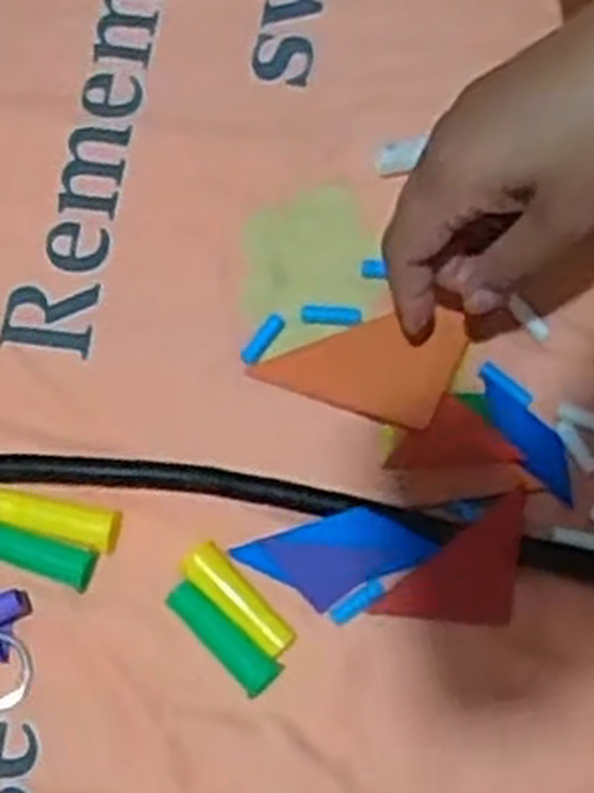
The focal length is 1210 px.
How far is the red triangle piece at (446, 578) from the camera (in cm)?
51.9
